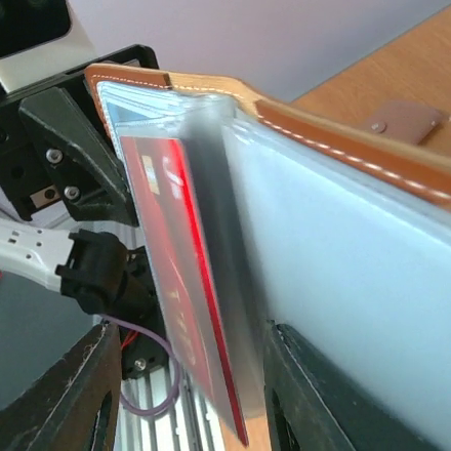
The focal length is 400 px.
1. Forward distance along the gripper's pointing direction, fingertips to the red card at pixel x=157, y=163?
27 mm.
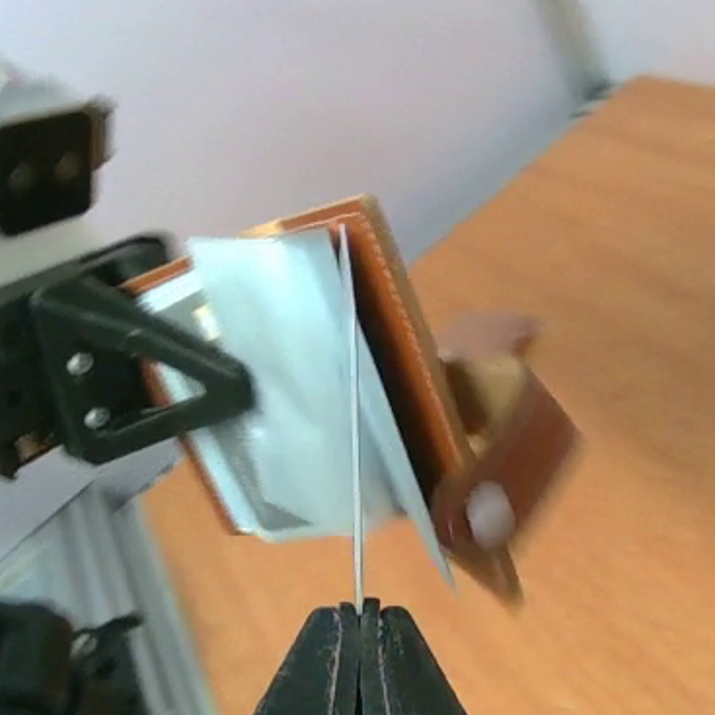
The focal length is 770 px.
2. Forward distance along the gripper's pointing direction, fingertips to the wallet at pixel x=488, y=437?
116 mm.
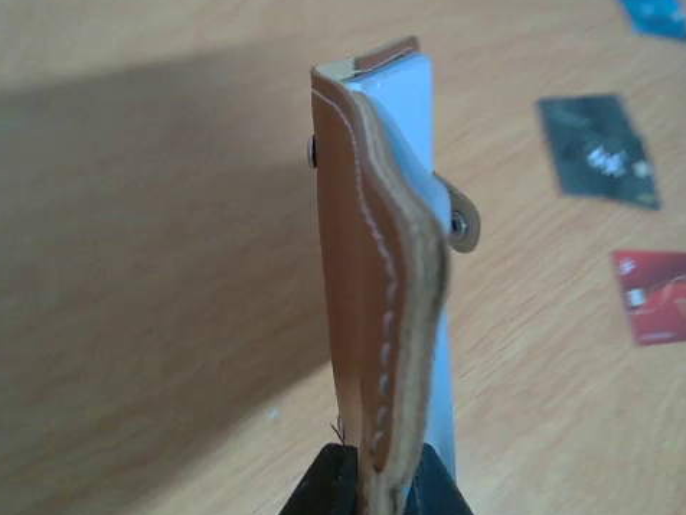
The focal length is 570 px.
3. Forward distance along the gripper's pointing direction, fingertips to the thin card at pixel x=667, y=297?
213 mm.
